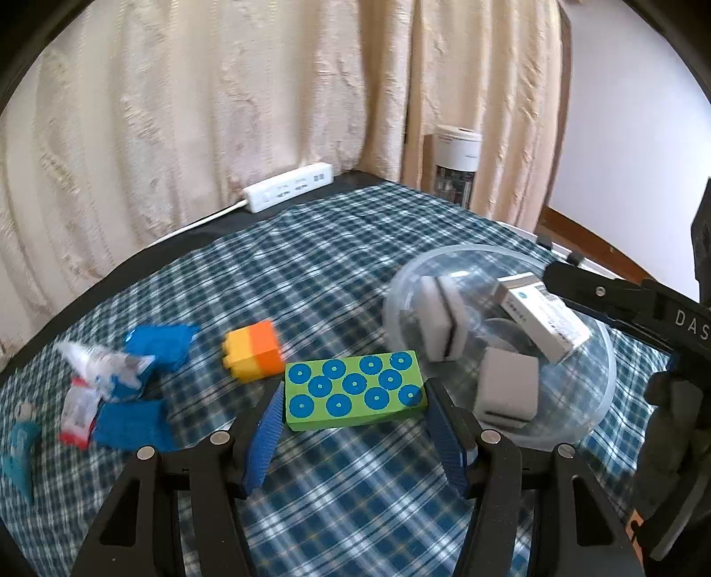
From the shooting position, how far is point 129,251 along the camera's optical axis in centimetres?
34.0

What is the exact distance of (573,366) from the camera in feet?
0.651

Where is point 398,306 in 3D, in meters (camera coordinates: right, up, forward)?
(0.032, 0.005, 0.215)

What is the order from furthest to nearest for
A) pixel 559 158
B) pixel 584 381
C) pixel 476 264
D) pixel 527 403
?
pixel 559 158
pixel 476 264
pixel 584 381
pixel 527 403

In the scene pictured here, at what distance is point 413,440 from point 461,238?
0.281m

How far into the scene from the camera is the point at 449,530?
4.85 inches

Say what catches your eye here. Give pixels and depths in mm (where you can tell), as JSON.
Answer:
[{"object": "white power strip", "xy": [289, 187], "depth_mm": 453}, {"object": "bench", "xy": [311, 275], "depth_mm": 297}, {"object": "orange-and-yellow toy brick", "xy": [256, 357], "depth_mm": 189}, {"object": "cream curtain", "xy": [200, 89]}]

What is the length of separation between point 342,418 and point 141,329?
9.55 inches

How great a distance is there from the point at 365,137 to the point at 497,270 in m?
0.412

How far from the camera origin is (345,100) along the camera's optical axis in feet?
1.397

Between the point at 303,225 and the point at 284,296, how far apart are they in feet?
0.508

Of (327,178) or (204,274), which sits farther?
(327,178)

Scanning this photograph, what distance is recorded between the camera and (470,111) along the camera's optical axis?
520 millimetres

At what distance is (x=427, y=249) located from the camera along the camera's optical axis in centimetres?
32.5

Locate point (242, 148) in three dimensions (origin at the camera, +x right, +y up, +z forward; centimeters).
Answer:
(-19.7, 28.1, 37.7)

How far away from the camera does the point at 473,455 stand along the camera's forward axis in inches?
2.67

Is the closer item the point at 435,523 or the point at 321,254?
the point at 435,523

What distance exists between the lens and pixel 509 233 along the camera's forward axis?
1.189 ft
